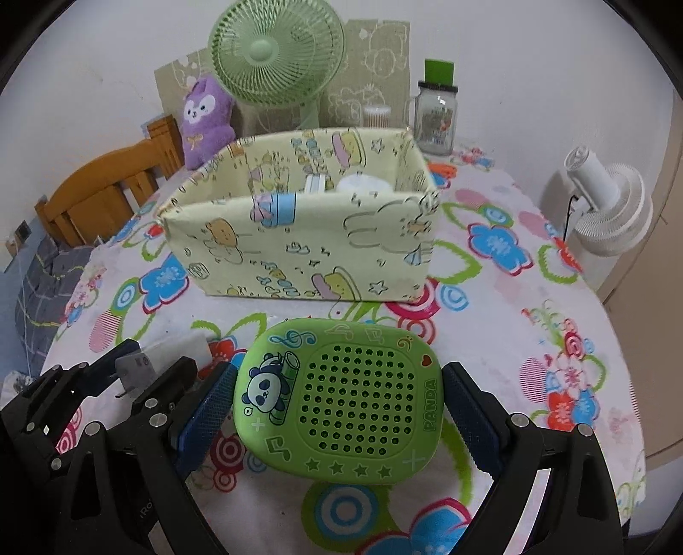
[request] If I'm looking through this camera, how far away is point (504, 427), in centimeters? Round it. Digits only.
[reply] 6
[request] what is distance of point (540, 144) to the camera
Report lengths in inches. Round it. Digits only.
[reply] 18
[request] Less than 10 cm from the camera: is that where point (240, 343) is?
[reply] No
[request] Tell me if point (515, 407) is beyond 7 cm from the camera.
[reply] Yes
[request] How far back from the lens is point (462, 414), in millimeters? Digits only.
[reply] 87
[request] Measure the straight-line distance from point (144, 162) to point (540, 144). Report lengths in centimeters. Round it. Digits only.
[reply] 107
